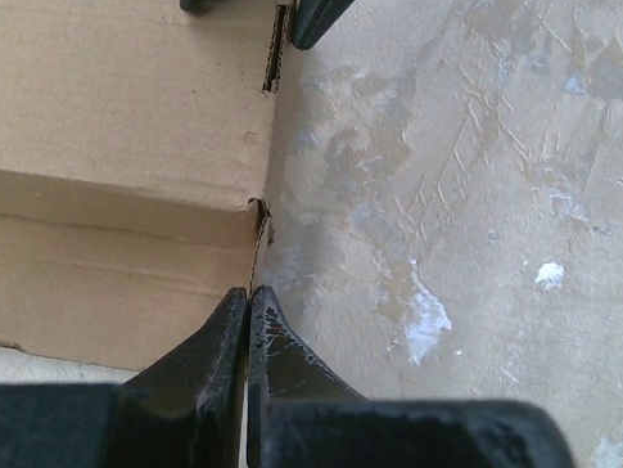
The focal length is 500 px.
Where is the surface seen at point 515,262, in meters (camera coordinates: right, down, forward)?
(0.071, 0.010, 0.180)

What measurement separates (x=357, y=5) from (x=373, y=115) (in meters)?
0.051

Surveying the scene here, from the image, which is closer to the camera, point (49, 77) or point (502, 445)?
point (502, 445)

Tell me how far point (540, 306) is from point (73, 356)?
15.9 cm

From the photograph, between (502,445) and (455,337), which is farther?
(455,337)

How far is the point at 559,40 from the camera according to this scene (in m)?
0.204

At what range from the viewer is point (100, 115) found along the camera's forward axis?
133 millimetres

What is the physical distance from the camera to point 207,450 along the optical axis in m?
0.051

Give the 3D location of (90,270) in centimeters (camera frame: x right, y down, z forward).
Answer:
(-7.6, 1.3, 16.8)

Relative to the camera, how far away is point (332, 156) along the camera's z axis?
0.188 meters

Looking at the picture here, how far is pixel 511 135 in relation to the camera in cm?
19.2

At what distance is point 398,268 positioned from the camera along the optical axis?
0.178 metres

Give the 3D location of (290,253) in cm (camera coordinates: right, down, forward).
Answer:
(-0.8, 0.7, 17.8)

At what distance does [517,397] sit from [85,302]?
14.7 centimetres

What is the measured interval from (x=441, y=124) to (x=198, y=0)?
0.334ft

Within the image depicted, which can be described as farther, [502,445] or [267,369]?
[267,369]

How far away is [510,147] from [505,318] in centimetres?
6.4

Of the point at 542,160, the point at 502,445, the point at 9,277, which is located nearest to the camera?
the point at 502,445

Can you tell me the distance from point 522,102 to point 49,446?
0.666 ft

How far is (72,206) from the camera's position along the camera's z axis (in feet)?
0.492

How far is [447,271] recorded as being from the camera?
0.585 ft

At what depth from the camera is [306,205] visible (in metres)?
0.183

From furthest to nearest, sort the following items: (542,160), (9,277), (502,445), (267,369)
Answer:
(542,160), (9,277), (267,369), (502,445)
